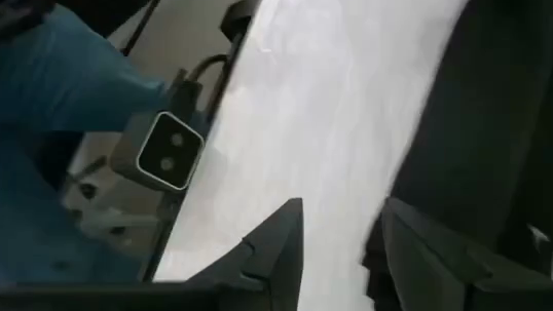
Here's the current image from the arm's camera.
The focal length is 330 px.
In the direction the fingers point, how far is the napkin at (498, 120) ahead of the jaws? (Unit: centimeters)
8.0
